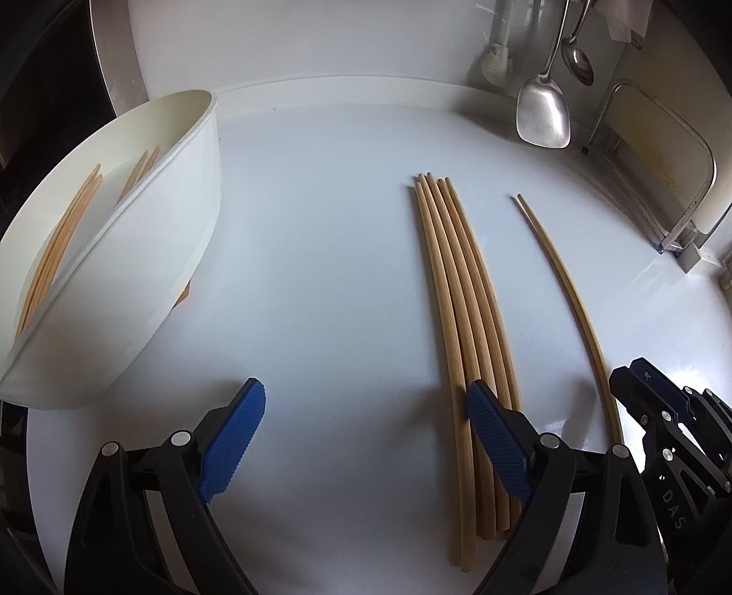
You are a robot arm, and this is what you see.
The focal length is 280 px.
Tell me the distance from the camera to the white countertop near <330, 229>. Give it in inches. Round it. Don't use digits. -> seven inches
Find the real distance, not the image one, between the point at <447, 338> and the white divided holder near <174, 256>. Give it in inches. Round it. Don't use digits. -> six inches
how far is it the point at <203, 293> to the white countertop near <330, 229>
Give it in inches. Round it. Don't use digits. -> three inches
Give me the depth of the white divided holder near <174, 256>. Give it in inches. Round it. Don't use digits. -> four inches
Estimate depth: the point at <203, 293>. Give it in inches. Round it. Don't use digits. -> six inches
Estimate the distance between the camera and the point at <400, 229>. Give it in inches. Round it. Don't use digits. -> seven inches
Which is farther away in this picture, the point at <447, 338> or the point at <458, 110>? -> the point at <458, 110>
